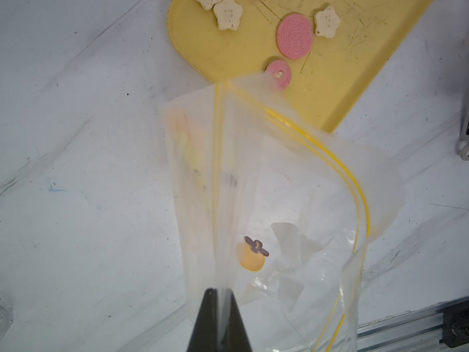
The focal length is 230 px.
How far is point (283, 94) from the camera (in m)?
0.262
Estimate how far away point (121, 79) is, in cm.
23.5
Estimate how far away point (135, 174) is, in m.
0.256
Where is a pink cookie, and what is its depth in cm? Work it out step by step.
Location: (294, 36)
Edges: (276, 36), (312, 36)
Size in the image = 312 − 276 = 36 px
Real size ≈ 4.1 cm
Depth = focal length × real size / size in the image = 230 × 4.1 / 36 = 26.2 cm
